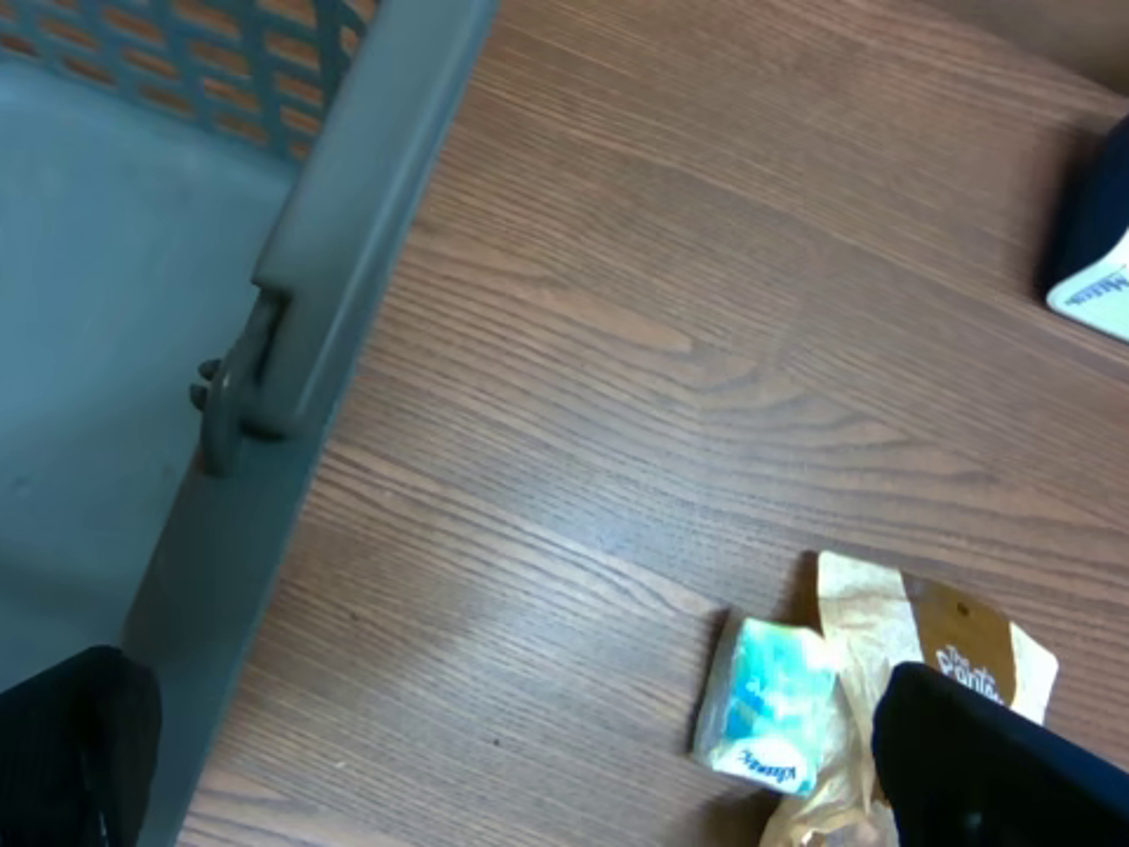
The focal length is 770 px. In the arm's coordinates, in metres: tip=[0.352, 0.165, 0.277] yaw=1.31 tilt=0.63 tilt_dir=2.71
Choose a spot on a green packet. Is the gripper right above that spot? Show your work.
Green packet: at (765, 714)
Spot straight below the gripper: (431, 586)
Gap right in the picture ≈ 0.152 m
Gap up in the picture ≈ -0.056 m
Picture right, in the arm's axes = (cos(yaw), sin(yaw)) = (cos(1.31), sin(1.31)) = (0.258, 0.966)
Picture up, in the arm's axes = (-sin(yaw), cos(yaw)) = (-0.966, 0.258)
Move = gap right × picture right + gap up × picture up = 0.152 × (0.258, 0.966) + (-0.056) × (-0.966, 0.258) = (0.093, 0.132) m
New position = tip + move = (0.352, 0.165) + (0.093, 0.132) = (0.445, 0.297) m
Length of the move = √(0.093² + 0.132²) = 0.161 m
Lined up (within 0.02 m)? 0.161 ≥ 0.02, so no
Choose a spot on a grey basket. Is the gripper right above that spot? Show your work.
Grey basket: at (43, 163)
Spot straight below the gripper: (431, 586)
Gap right in the picture ≈ -0.199 m
Gap up in the picture ≈ 0.206 m
Picture right, in the arm's axes = (cos(yaw), sin(yaw)) = (cos(1.31), sin(1.31)) = (0.258, 0.966)
Picture up, in the arm's axes = (-sin(yaw), cos(yaw)) = (-0.966, 0.258)
Move = gap right × picture right + gap up × picture up = -0.199 × (0.258, 0.966) + 0.206 × (-0.966, 0.258) = (-0.250, -0.139) m
New position = tip + move = (0.352, 0.165) + (-0.250, -0.139) = (0.102, 0.026) m
Length of the move = √((-0.250)² + (-0.139)²) = 0.286 m
Lined up (within 0.02 m)? 0.286 ≥ 0.02, so no
